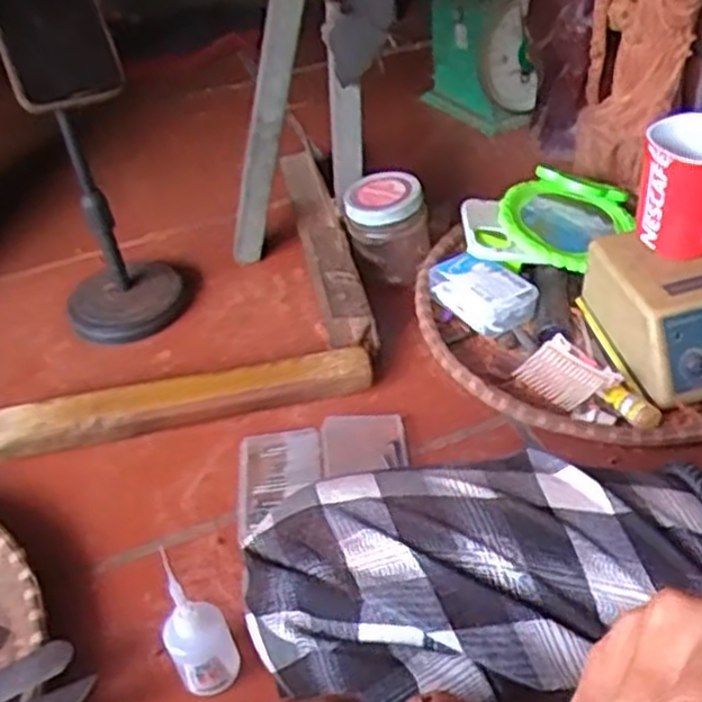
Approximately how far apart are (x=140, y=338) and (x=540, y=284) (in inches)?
14.13

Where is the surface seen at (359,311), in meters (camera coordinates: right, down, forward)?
(0.007, -0.033, 0.705)

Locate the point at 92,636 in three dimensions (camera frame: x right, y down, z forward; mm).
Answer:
(-165, 183, 548)

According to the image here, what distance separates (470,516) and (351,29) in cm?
41.1

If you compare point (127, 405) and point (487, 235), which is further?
point (487, 235)

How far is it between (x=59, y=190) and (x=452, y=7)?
19.66 inches

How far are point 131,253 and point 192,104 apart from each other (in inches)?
12.98

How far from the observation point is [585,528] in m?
0.400

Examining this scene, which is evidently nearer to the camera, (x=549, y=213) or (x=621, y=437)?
(x=621, y=437)

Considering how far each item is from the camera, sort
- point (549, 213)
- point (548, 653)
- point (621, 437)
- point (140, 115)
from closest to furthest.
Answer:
point (548, 653) < point (621, 437) < point (549, 213) < point (140, 115)

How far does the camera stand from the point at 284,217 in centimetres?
92.3

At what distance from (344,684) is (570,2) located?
0.682 meters

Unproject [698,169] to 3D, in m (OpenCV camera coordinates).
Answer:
(0.257, -0.135, 0.613)

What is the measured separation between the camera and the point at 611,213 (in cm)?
77.1

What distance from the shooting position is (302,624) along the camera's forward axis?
1.320 feet

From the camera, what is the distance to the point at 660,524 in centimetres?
40.1

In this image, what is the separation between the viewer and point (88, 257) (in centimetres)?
85.3

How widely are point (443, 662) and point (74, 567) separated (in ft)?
1.030

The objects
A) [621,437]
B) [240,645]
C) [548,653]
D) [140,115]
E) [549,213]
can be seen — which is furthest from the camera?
[140,115]

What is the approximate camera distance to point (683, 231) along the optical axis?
0.647 m

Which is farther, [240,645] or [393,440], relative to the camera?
[393,440]

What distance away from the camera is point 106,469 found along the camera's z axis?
65.5 centimetres

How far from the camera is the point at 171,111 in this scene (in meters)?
1.041
